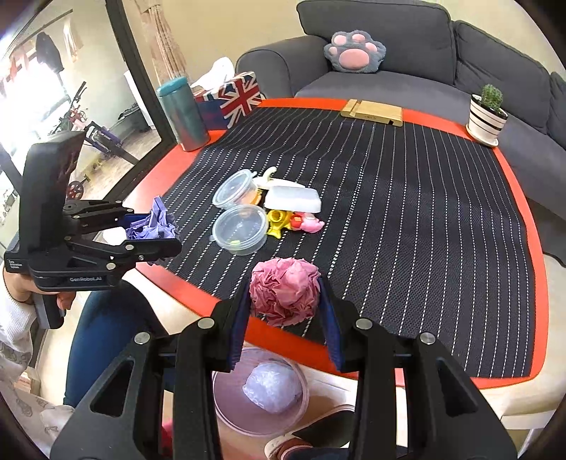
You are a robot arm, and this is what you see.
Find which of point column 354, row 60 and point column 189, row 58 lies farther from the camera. point column 189, row 58
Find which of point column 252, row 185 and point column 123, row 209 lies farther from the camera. point column 252, row 185
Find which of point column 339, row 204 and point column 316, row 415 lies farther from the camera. point column 316, row 415
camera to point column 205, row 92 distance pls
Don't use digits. thirty-nine centimetres
